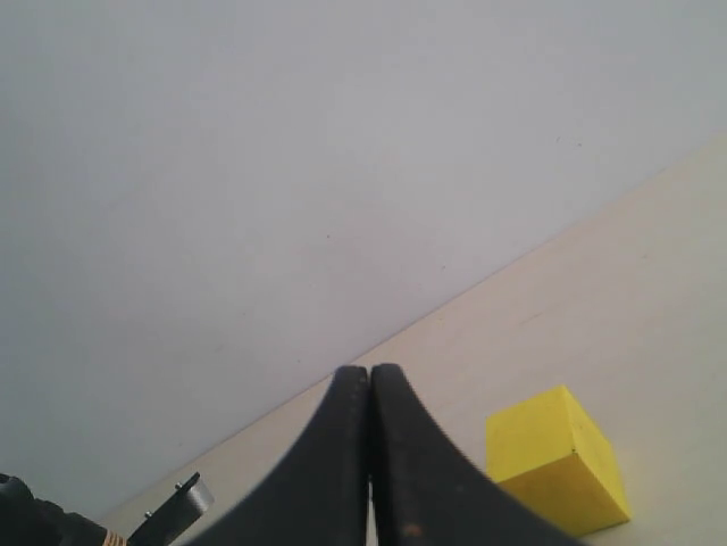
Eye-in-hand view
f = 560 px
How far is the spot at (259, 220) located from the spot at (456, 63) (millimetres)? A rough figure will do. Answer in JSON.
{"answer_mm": 292}
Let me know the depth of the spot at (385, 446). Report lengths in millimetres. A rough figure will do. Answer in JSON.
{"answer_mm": 87}
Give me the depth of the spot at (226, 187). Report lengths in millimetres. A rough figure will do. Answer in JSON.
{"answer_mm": 676}
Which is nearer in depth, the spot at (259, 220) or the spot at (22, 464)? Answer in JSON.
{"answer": "spot at (259, 220)"}
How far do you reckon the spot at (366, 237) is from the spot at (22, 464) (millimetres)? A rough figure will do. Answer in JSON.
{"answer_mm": 636}
